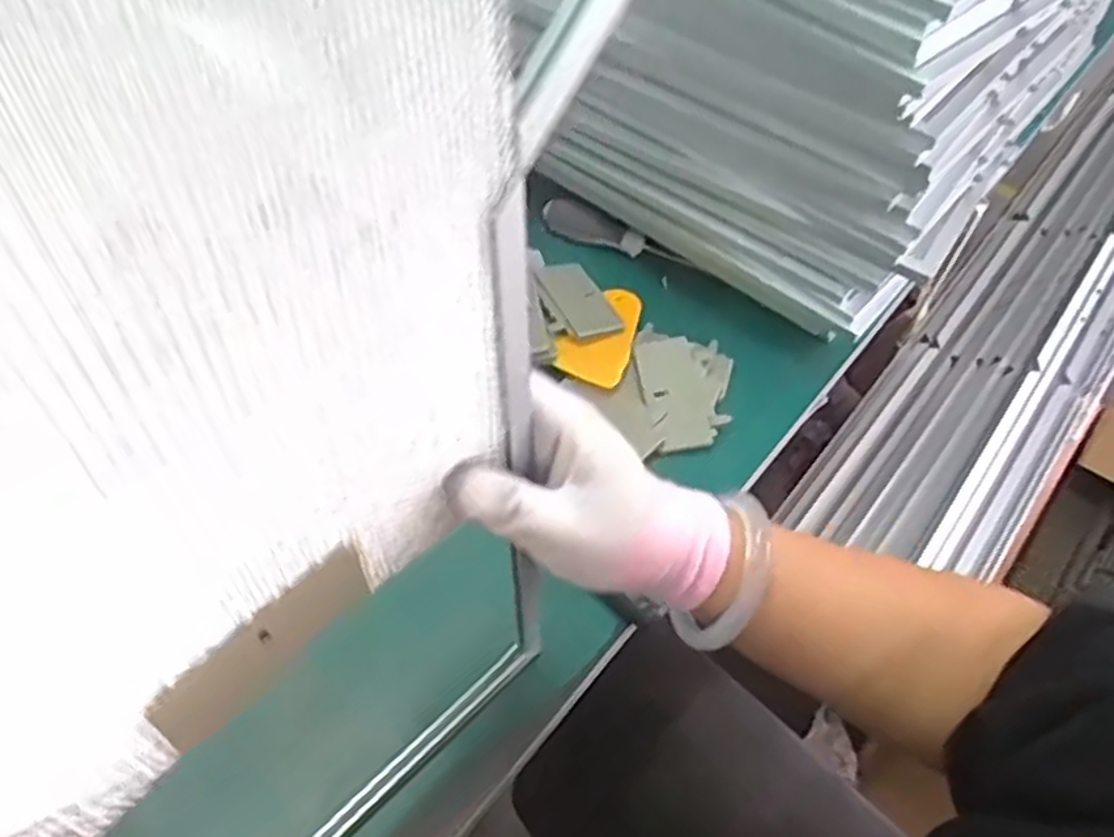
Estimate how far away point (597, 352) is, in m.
0.65
